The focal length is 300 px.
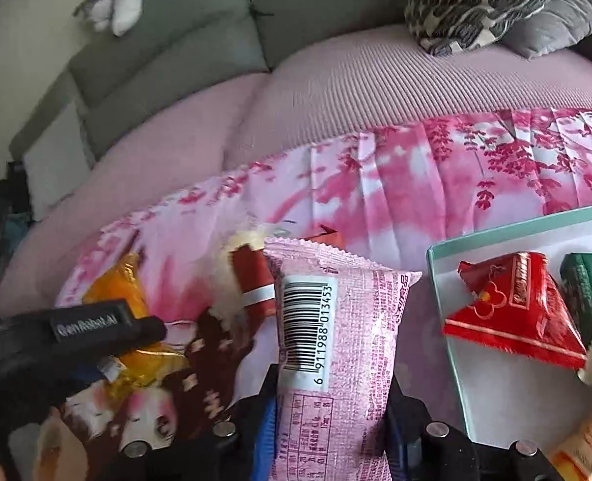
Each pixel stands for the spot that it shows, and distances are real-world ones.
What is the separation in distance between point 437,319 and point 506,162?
17.0 centimetres

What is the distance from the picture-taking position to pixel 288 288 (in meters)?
0.101

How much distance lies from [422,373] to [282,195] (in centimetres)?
20.9

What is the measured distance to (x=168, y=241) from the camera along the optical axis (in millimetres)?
327

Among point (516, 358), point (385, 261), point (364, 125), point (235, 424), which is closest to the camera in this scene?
point (235, 424)

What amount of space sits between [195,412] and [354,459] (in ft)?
0.514

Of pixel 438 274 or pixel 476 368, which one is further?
pixel 438 274

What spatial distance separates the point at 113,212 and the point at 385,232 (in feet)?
1.726

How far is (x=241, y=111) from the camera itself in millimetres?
616

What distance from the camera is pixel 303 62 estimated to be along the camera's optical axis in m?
0.600

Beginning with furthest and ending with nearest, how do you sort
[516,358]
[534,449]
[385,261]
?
[385,261] > [516,358] > [534,449]

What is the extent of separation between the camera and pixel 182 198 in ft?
1.258

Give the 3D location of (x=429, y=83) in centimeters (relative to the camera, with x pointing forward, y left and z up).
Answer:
(34.0, -16.8, 22.0)

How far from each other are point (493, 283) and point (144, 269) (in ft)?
1.073

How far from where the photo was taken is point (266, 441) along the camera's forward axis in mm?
71

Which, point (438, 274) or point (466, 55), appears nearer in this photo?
point (438, 274)

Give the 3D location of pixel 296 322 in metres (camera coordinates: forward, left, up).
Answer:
(0.094, 0.000, -0.026)

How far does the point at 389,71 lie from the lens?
0.386 metres

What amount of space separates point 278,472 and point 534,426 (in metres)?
0.137

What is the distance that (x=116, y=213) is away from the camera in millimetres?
508

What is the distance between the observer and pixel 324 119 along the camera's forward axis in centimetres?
37.7

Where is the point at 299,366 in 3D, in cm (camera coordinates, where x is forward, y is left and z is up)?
(8.9, -0.1, -3.9)

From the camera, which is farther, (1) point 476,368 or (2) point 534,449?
(1) point 476,368
